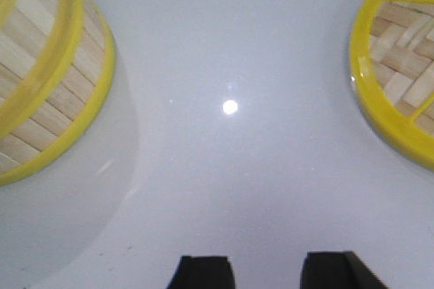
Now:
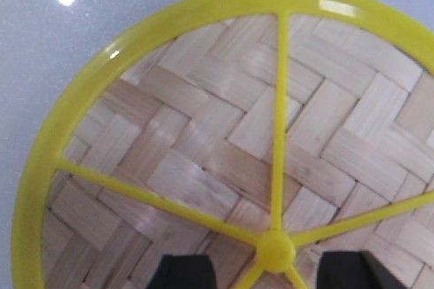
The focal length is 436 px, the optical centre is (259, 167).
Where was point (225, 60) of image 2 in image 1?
out of view
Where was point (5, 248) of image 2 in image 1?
[337, 48]
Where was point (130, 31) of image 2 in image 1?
out of view
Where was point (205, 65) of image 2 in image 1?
out of view
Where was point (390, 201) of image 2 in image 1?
out of view
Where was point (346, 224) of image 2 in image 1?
out of view
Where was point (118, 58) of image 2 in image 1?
out of view
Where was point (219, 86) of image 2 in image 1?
out of view
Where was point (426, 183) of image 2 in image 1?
out of view
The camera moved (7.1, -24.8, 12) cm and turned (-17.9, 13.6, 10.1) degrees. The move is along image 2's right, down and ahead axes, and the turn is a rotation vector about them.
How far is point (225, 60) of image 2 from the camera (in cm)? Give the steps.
Match in image 1: out of view, so can't triangulate
Estimated depth ≈ 18.0 cm
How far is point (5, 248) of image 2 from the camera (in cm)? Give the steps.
Match in image 1: (337, 48)
Lens distortion: small
Corrected for the turn = (337, 48) rotated by (17.9, -13.6, -10.1) degrees = (198, -120)
Shift in y = -120 - 248 = -368 px
Pixels from centre = -120 - 167 = -287 px
Depth = (focal length * move down - pixels from centre * move ahead) / shift = (436 * (-24.8) - (-287) * 12) / (-368) = (-10812.8 - (-3444)) / (-368) = -7368.8 / (-368) = 20.0 cm
